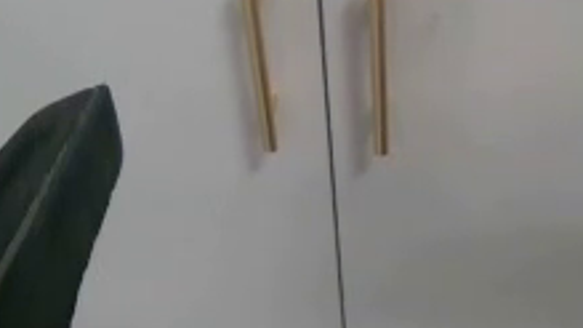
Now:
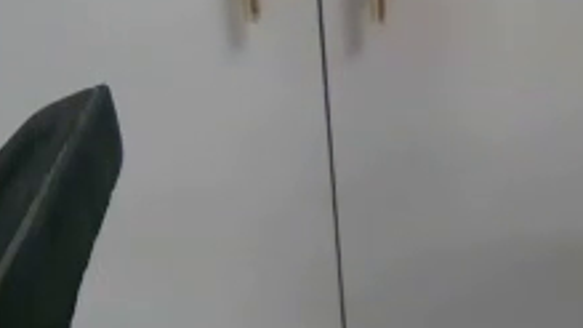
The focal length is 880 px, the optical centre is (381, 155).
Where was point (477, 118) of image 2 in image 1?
[470, 224]
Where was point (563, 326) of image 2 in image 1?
out of view
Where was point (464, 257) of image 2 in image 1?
out of view
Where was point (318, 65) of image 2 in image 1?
[327, 181]
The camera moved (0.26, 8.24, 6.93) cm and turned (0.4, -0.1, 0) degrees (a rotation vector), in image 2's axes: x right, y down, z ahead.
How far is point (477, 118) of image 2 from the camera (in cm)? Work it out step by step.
Match in image 1: (470, 224)
Lens distortion: small
Without the rotation = (470, 224) rotated by (-0.4, 0.1, 0) degrees = (472, 230)
Parallax in y = 230 - 118 = 112 px
Pixels from centre = 230 - 155 = 75 px
Depth = (focal length × move down - pixels from centre × move ahead) / parallax = (880 × 8.24 - 75 × 6.93) / 112 = (7251.2 - 519.75) / 112 = 6731.45 / 112 = 60.1 cm
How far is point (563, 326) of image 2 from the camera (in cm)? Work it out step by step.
Match in image 1: out of view, so can't triangulate
Estimated depth ≈ 75.9 cm
